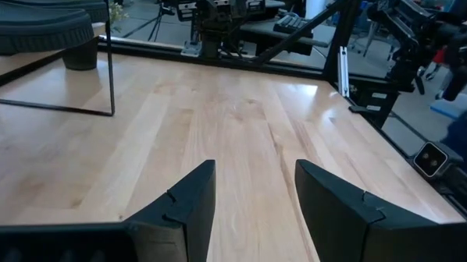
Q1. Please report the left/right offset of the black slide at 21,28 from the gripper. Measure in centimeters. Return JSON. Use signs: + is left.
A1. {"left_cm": 17.0}

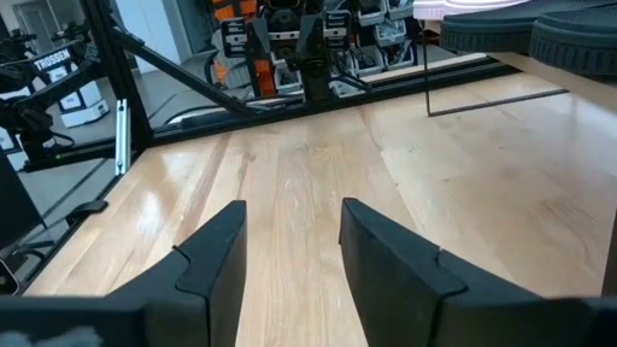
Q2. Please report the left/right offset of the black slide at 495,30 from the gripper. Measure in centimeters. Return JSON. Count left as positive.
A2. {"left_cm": -16.3}

